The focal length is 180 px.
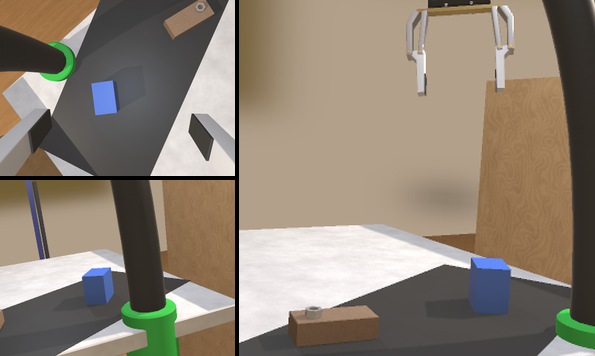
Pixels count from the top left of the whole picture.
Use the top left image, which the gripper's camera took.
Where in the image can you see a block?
(105, 97)

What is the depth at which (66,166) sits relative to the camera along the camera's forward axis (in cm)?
41.3

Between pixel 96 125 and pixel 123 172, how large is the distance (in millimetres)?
120

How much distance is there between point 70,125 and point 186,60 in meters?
0.301

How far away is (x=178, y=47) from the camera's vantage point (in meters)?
0.384

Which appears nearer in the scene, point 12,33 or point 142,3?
point 12,33

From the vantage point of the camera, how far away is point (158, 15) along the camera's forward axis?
1.277ft

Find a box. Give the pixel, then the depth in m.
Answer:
(187, 19), 0.357 m

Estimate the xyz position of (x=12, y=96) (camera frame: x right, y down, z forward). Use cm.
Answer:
(-25.8, 2.0, 43.1)

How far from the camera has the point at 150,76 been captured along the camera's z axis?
390 mm

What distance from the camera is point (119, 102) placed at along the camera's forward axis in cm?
39.8

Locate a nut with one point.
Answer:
[200,5]

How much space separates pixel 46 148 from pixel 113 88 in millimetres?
229

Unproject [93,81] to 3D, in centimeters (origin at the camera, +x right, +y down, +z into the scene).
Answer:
(-5.6, -1.4, 40.6)

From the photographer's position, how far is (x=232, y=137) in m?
0.370

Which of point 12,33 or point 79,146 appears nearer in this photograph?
point 12,33

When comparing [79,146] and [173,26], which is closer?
[173,26]

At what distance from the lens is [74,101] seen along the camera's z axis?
16.17 inches

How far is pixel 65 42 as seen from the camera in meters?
0.415

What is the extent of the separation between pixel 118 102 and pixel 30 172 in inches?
23.73
